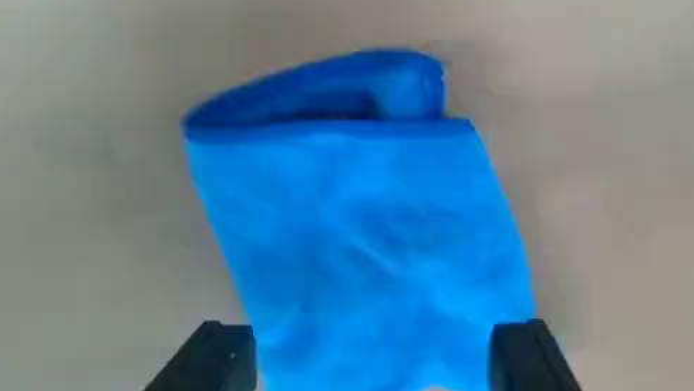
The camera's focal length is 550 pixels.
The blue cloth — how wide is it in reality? 110 mm
